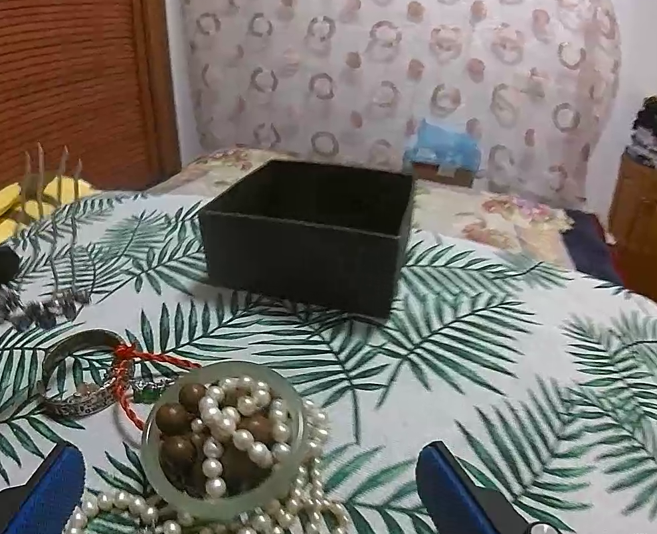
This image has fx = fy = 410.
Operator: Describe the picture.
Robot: A bowl holding brown balls and a pearl-like necklace sits near a silvery bangle with red cord and an open black box on a leaf-print cloth, with a patterned curtain behind.
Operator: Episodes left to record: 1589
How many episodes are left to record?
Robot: 1589 episodes
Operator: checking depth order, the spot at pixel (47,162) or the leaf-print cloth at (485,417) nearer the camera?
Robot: The leaf-print cloth at (485,417).
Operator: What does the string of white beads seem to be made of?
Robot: pearls or pearl-like beads
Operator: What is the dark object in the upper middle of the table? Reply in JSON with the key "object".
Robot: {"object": "open black box"}
